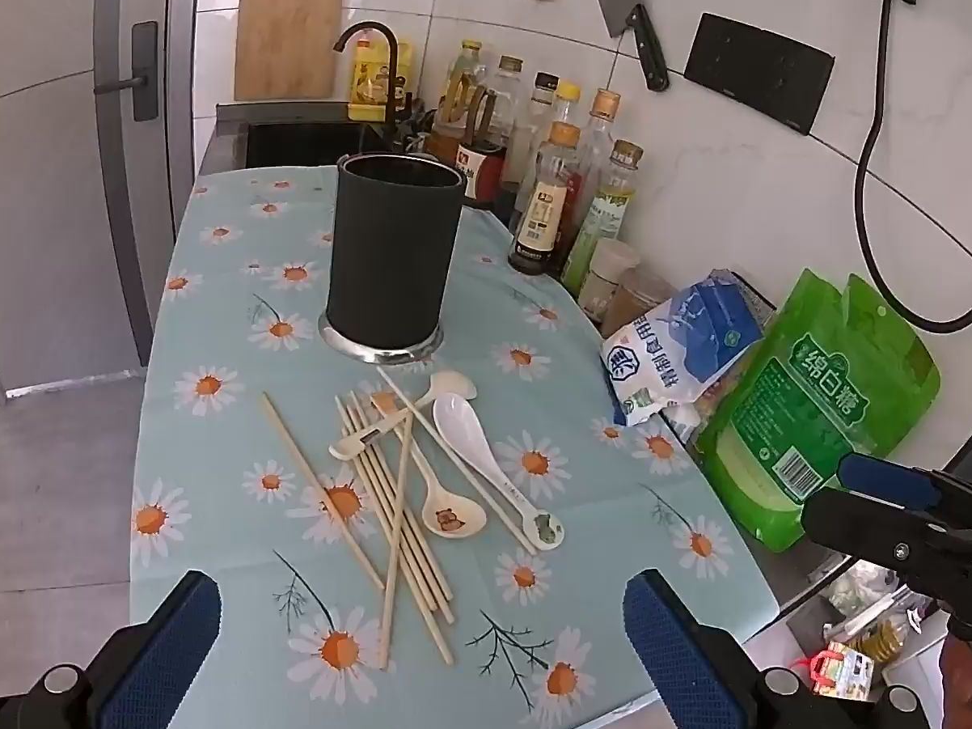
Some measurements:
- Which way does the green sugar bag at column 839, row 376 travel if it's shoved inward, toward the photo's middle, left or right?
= left
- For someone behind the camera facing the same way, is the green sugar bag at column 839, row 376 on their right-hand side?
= yes
